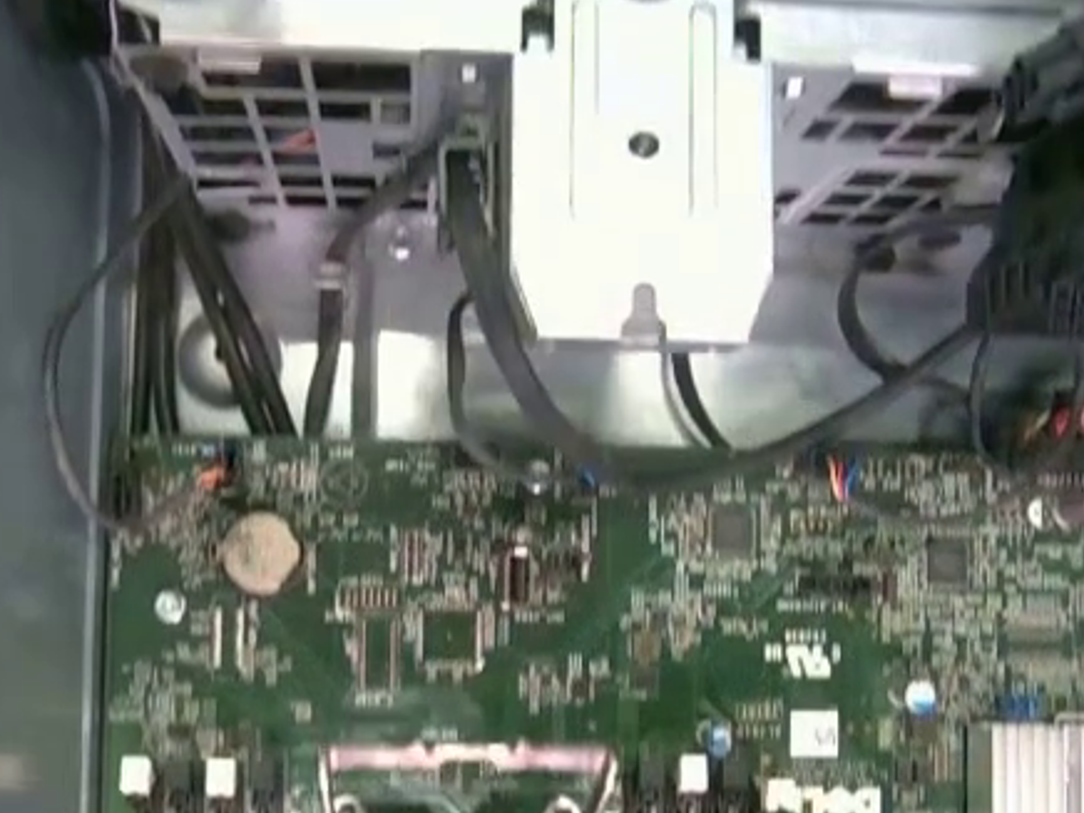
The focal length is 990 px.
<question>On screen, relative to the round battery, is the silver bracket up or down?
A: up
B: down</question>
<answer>A: up</answer>
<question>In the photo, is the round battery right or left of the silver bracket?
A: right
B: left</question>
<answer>B: left</answer>
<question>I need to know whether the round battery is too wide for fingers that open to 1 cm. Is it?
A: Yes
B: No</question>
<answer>A: Yes</answer>
